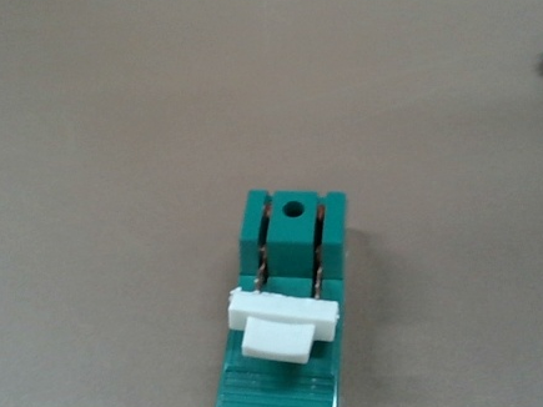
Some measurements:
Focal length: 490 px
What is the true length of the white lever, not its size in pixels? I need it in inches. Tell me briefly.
The maximum extent of the white lever is roughly 1.4 inches.
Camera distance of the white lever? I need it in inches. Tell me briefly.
Relative to the camera, the white lever sits at a depth of 6.6 inches.
